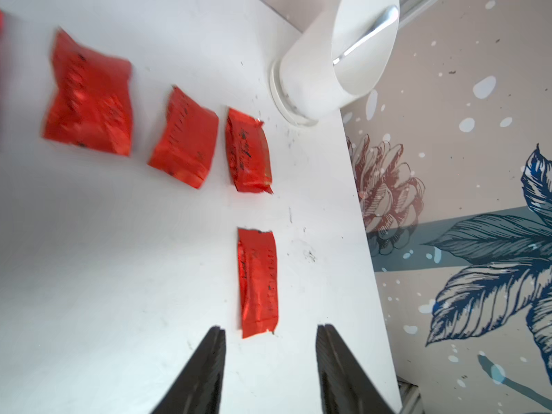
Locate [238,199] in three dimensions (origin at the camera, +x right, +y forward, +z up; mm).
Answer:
(-46, 282, 9)

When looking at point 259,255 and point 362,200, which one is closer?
point 259,255

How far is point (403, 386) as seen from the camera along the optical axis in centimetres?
49.6

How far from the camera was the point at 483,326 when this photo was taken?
0.42 m

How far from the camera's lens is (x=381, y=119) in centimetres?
54.1

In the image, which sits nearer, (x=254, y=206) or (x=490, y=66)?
(x=254, y=206)

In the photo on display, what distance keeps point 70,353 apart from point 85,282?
43 mm

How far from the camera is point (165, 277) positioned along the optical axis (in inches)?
8.17

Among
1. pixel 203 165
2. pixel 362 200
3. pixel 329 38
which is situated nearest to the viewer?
pixel 203 165

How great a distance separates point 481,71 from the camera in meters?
0.41

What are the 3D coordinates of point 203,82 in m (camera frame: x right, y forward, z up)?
(-0.090, 0.284, 0.145)

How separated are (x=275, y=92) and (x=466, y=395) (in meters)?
0.61

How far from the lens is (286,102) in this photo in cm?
36.1

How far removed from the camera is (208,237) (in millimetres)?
244

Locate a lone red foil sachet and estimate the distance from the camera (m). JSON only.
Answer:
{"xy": [257, 283], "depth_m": 0.258}

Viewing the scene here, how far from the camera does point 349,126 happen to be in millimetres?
601

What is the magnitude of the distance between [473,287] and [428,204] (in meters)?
0.16

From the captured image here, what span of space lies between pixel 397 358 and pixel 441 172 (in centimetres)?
38.6
